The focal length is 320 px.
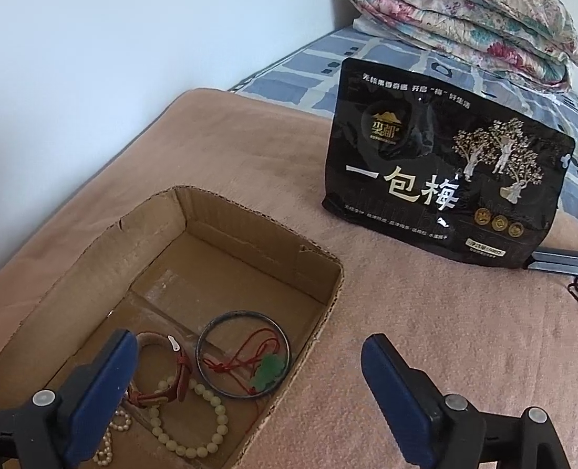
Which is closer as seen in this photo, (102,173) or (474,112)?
(474,112)

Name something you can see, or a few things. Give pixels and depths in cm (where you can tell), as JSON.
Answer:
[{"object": "cardboard box", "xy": [328, 293]}, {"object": "dark bangle", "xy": [244, 354]}, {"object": "black snack pouch", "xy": [443, 189], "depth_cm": 26.9}]

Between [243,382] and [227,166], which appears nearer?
[243,382]

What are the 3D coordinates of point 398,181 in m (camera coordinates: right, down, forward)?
(0.098, -0.047, 0.276)

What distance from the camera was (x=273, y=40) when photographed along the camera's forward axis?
621 mm

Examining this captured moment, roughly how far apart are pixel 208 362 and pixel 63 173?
305mm

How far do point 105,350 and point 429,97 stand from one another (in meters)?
0.280

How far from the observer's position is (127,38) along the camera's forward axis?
0.331 m

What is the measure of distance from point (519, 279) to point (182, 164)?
41.3cm

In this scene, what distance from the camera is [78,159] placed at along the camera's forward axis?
0.344 m

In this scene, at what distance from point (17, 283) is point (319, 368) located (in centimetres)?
31.8

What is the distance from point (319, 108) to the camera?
1.602 ft

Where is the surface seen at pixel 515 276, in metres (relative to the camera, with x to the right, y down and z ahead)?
(0.245, 0.042, 0.282)

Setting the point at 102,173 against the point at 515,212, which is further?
the point at 102,173

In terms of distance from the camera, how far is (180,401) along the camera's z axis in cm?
18.8

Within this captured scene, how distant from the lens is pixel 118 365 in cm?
8.6

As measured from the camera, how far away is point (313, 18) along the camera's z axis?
0.730m

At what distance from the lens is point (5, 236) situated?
0.276 meters
